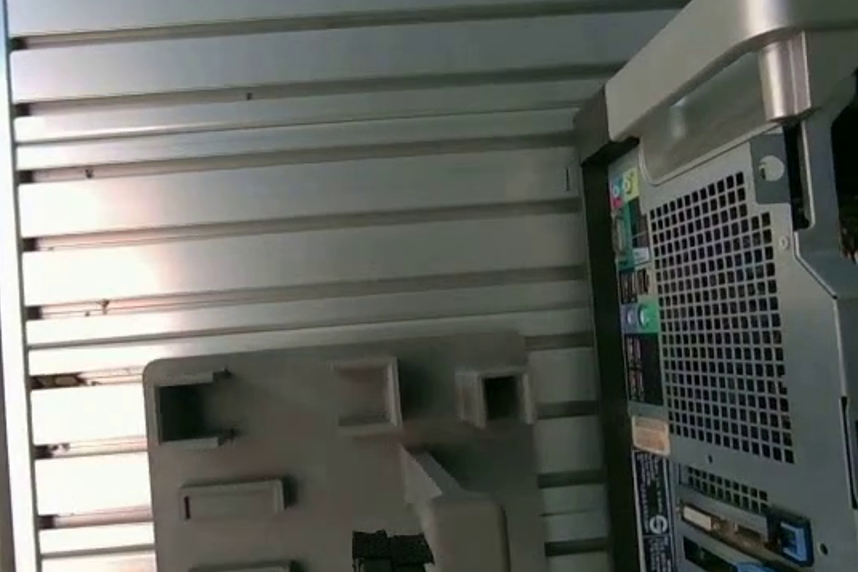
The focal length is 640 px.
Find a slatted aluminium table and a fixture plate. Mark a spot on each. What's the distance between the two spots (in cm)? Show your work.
Slatted aluminium table: at (290, 167), depth ≈ 37.0 cm
Fixture plate: at (322, 457), depth ≈ 35.6 cm
Offset across the image ≈ 16.7 cm
Depth offset = 37.0 - 35.6 = 1.4 cm
Distance = √(offset across the image² + depth offset²) = √(16.7² + 1.4²) = 16.8 cm
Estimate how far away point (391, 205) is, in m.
0.370
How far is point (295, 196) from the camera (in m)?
0.369
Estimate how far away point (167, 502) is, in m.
0.353
